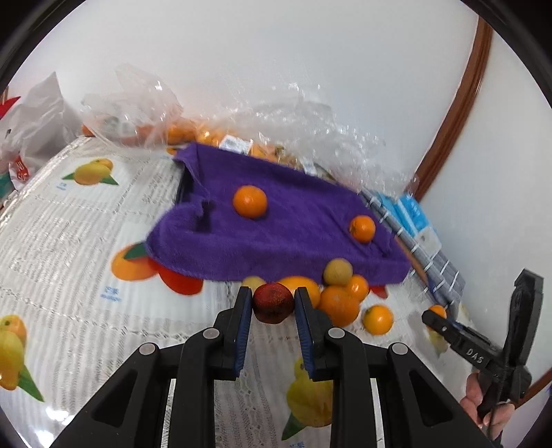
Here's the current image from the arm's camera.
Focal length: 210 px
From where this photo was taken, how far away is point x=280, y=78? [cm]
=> ~38.2 cm.
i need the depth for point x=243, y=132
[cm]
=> ~39.4 cm.
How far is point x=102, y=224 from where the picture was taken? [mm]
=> ~156 mm.
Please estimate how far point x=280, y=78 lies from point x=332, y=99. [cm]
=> ~14.3 cm.
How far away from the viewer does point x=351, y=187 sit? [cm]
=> ~46.0 cm.
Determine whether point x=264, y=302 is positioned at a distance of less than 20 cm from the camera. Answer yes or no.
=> Yes.
